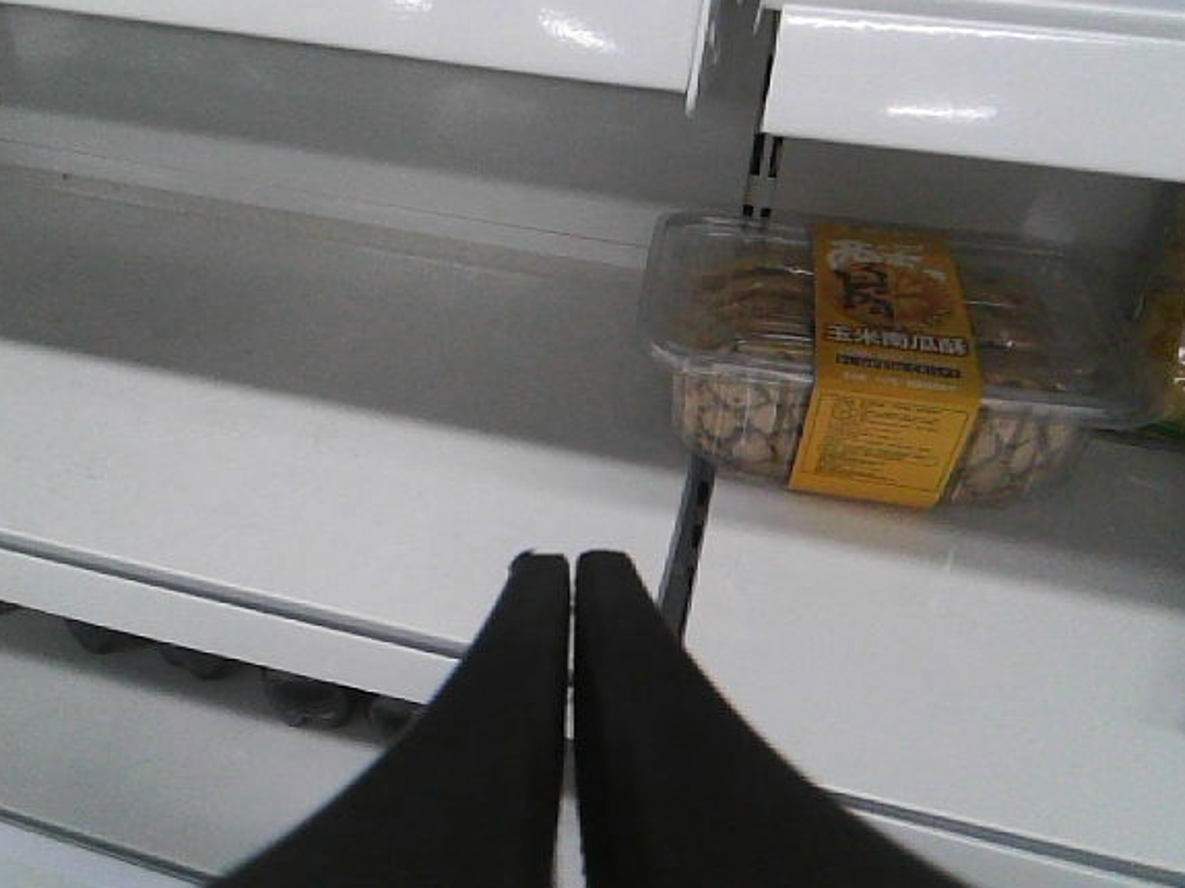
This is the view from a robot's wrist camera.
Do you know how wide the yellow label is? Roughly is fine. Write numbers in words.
seventy-two millimetres

